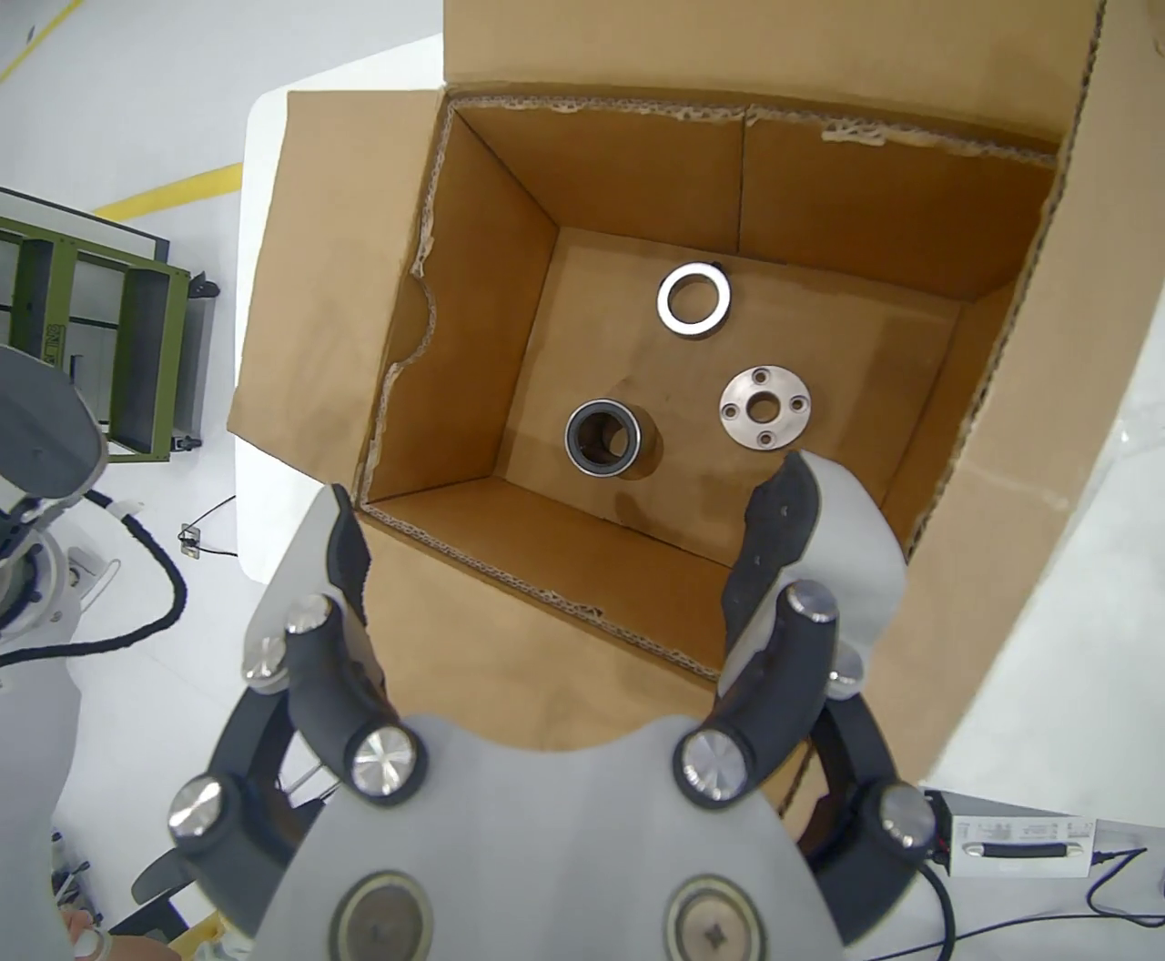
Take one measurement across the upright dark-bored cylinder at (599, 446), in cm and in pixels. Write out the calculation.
Real span ≈ 5.1 cm
Endpoints: (587, 474), (619, 402)
Span in the image = √((619 - 587)² + (474 - 402)²) = 79 px
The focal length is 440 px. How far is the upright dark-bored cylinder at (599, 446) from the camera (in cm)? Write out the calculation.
Depth = focal length × real span / span in the image = 440 × 5.1 / 79 = 28.4 cm
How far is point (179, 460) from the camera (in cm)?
156.4
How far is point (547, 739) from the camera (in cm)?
21.6
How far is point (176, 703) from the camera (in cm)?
163.7
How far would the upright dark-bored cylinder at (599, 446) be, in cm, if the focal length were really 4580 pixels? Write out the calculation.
Depth = focal length × real span / span in the image = 4580 × 5.1 / 79 = 295.7 cm
